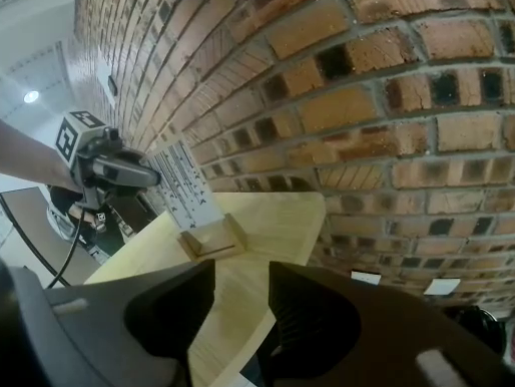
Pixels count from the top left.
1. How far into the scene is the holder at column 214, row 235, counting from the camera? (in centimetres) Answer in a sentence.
Measured from the camera, the holder at column 214, row 235 is 25.2 centimetres away.
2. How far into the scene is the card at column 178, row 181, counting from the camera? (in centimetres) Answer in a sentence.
Measured from the camera, the card at column 178, row 181 is 21.4 centimetres away.
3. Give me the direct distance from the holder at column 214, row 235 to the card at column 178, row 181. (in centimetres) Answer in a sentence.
The real-world distance between the holder at column 214, row 235 and the card at column 178, row 181 is approximately 10.9 centimetres.
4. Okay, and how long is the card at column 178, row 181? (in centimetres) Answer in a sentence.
The object referred to as the card at column 178, row 181 is roughly 13.3 centimetres long.
